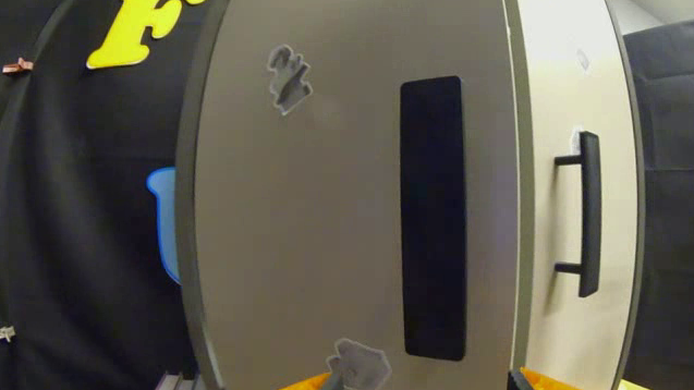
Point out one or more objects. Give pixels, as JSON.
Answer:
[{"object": "black handle", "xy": [433, 218]}]

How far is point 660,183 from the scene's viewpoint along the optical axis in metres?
0.598

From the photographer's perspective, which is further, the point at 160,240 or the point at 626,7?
the point at 626,7

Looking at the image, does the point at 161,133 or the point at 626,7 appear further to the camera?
the point at 626,7

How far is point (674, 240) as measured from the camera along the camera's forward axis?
0.554m

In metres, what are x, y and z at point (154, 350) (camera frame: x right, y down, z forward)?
(-0.493, 0.399, 0.671)

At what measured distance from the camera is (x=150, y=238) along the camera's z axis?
698mm

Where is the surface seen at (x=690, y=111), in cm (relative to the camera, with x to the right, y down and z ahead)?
(83.0, -26.7, 52.7)

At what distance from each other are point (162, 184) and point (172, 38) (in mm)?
412

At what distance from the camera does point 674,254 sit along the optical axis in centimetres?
54.9

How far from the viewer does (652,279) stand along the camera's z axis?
1.934 feet

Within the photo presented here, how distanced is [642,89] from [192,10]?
121.2 centimetres

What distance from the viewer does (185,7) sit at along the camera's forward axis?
28.89 inches

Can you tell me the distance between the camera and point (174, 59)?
72.1 cm

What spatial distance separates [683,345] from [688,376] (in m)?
0.099

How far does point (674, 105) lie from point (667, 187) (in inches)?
10.13

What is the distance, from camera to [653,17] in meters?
1.146
